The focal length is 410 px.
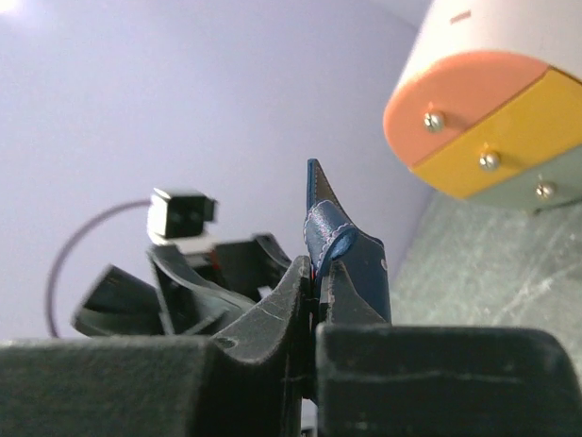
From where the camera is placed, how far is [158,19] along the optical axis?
0.79 m

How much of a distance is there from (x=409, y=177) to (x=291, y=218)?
268 millimetres

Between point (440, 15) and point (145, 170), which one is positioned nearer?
point (440, 15)

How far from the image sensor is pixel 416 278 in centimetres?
73.2

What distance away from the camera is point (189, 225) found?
0.38 m

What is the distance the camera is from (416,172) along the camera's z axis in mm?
499

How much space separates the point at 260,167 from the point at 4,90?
1.460ft

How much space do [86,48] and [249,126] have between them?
0.31 meters

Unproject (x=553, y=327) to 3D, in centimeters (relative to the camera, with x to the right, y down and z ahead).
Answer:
(27.6, 11.5, 39.9)

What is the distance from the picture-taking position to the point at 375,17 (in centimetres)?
84.6

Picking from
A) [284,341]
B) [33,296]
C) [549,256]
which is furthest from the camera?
[33,296]

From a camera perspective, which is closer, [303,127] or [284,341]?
[284,341]

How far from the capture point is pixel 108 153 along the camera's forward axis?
766 mm

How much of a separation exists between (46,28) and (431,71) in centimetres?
70.5

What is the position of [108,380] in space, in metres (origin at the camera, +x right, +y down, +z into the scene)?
(-0.014, 0.013, 0.034)

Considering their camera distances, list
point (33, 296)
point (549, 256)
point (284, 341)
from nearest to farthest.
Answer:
1. point (284, 341)
2. point (549, 256)
3. point (33, 296)

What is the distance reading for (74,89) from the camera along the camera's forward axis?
0.76 m

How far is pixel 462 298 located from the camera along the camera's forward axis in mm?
575

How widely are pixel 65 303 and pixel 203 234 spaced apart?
19.32 inches

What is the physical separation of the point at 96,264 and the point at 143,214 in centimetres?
11.7

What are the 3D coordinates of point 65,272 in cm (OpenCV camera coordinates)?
(-38.5, 9.3, 75.1)

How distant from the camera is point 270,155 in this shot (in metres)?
0.81

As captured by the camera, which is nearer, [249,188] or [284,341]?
[284,341]
